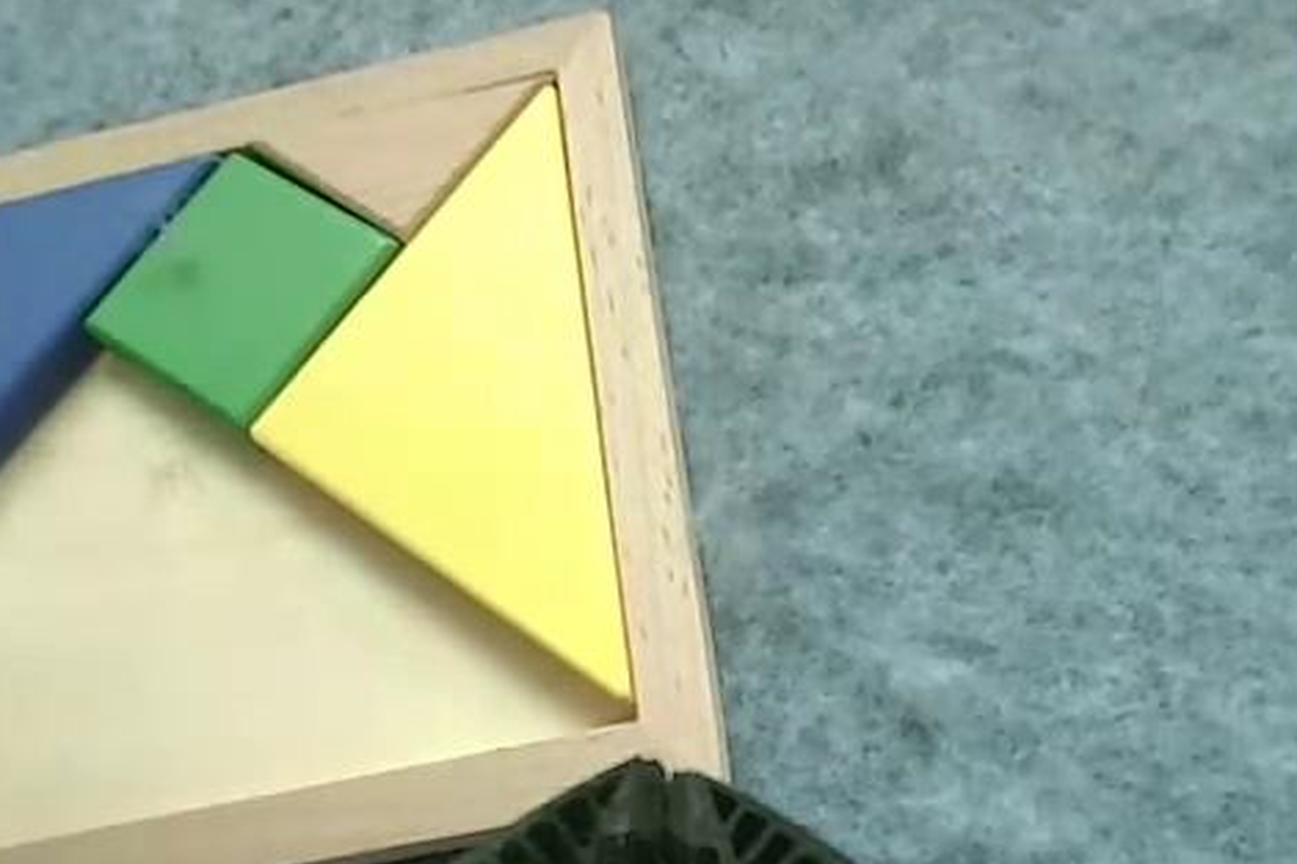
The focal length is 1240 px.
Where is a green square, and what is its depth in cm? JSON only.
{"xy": [260, 263], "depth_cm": 18.0}
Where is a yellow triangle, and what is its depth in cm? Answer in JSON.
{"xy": [445, 415], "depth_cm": 16.8}
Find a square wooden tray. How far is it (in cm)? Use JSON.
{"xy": [144, 677], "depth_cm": 16.9}
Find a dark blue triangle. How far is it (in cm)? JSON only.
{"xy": [20, 271], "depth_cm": 18.7}
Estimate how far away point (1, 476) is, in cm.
18.4
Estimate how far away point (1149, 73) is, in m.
0.180
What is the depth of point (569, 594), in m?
0.157
